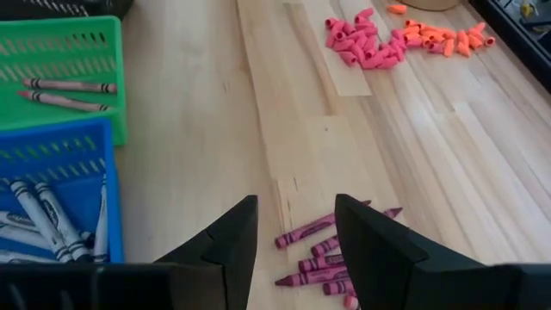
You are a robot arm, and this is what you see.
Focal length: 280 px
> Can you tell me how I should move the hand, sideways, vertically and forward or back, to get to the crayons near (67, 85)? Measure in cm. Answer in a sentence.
Move the gripper 20.7 cm to the left, 2.7 cm up and 17.2 cm forward.
